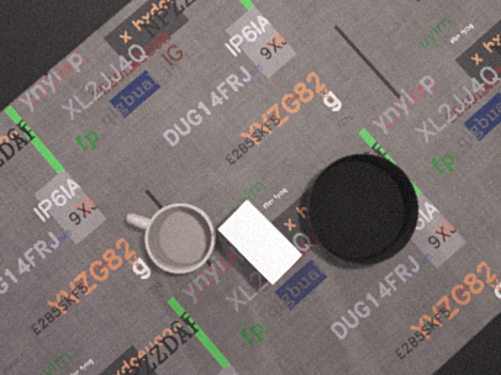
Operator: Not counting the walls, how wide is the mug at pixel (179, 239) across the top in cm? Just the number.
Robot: 6.5
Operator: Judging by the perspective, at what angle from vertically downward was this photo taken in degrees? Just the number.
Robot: 2
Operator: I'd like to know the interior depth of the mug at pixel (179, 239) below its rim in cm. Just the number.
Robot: 6.2
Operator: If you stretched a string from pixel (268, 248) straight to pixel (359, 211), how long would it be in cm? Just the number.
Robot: 16.2
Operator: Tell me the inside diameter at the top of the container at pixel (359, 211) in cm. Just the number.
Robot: 10.9
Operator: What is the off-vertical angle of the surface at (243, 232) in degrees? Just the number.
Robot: 90
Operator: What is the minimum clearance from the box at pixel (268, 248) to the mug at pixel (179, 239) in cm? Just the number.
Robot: 0.8
